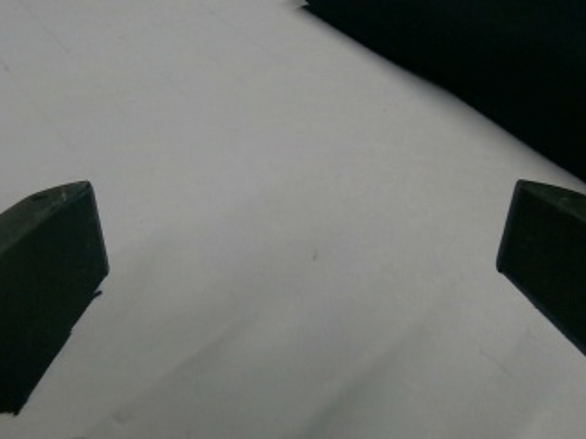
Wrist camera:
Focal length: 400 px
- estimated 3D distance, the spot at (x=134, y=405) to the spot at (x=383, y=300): 3 inches.
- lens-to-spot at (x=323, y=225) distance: 6 inches.
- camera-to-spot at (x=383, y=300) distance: 5 inches.
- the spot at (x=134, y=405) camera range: 4 inches.
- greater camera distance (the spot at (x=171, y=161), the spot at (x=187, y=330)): The spot at (x=171, y=161).
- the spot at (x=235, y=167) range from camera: 6 inches.
